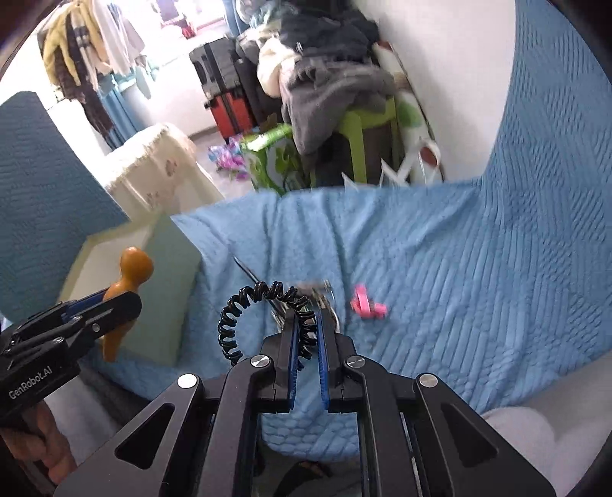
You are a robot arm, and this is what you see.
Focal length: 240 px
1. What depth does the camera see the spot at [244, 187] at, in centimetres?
117.7
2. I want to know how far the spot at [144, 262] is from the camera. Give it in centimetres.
13.3
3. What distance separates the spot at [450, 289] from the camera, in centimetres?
23.5
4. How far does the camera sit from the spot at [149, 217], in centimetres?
26.3
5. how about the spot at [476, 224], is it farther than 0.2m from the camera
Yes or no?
Yes
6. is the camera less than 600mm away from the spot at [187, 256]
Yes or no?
Yes
